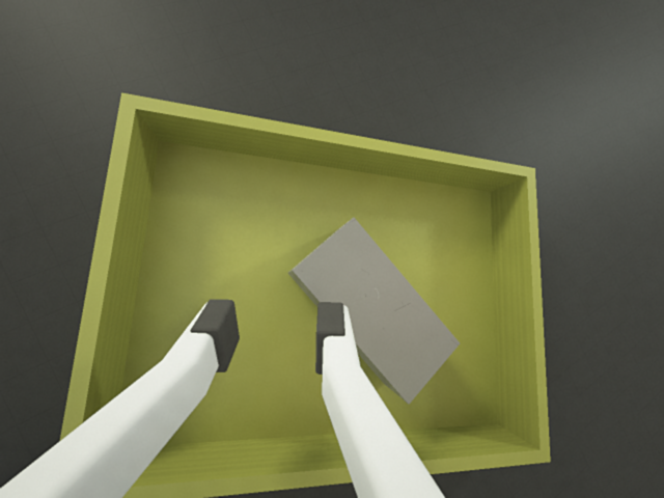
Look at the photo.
- I want to know how far the block at (378, 309) is from the camera. Use centimeters. Reply in plain English.
- 12.1 cm.
- What's the camera depth reading for the surface at (291, 232) in centimeters? Reply in plain English.
- Close to 14.2 cm.
- Which one is more in the foreground, the tray at (241, 244) or the surface at (569, 465)? Reply in plain English.
- Should be the tray at (241, 244).
- Who's closer to the camera, the surface at (471, 74) or the surface at (2, 186)? Reply in plain English.
- the surface at (2, 186)
